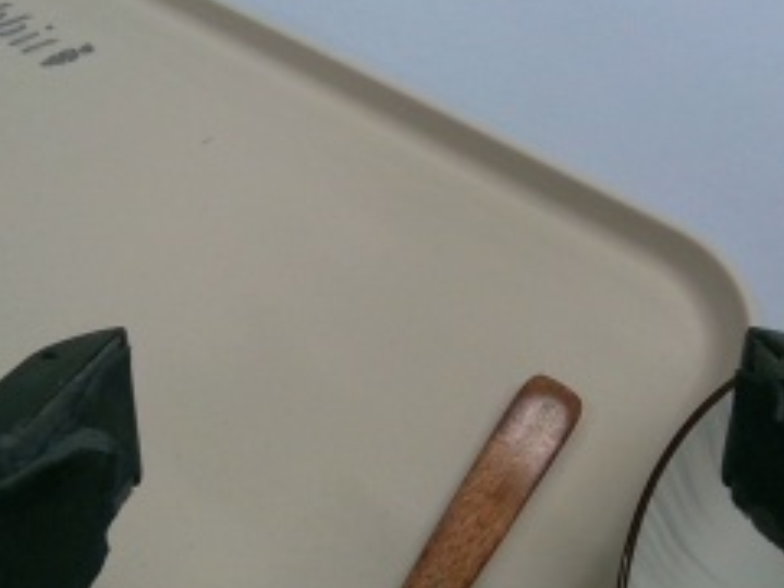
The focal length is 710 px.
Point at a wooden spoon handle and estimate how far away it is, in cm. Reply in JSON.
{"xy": [534, 429], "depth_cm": 17.6}
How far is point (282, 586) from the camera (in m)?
0.162
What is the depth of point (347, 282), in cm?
20.8
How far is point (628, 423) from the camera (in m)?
0.182
